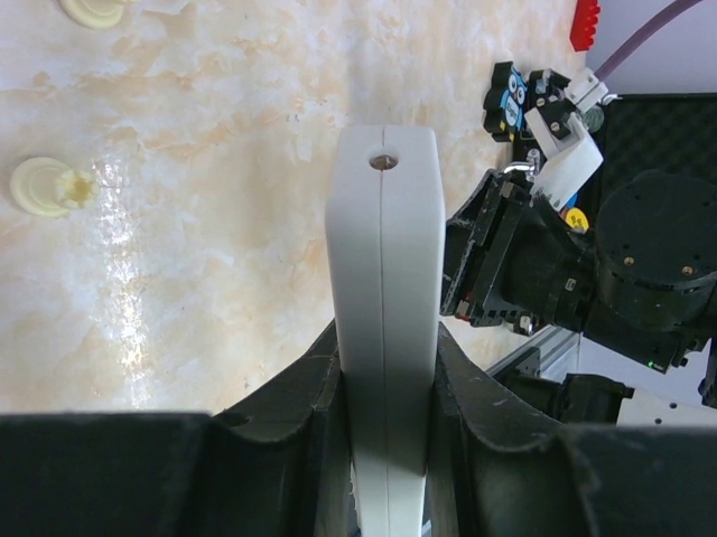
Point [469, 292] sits 309 mm from the camera.
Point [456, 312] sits 314 mm from the camera.
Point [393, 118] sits 373 mm from the camera.
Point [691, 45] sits 651 mm from the camera.
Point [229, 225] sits 276 mm from the camera.
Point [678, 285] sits 187 mm from the camera.
